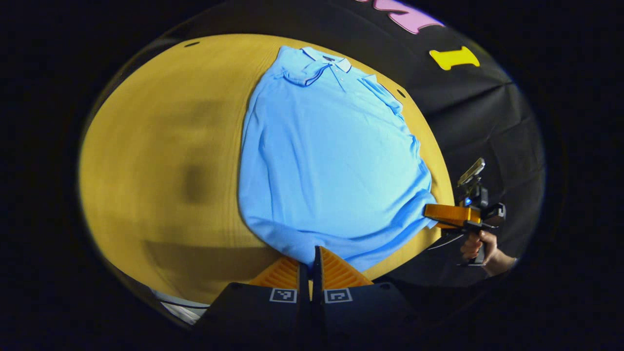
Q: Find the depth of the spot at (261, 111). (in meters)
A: About 0.154 m.
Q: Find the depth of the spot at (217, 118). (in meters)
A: About 0.135 m.
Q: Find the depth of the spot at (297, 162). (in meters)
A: About 0.159 m.
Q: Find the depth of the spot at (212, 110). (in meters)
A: About 0.135 m.
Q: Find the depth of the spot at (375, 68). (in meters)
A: About 0.510 m.
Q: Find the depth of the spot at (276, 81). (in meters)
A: About 0.192 m.
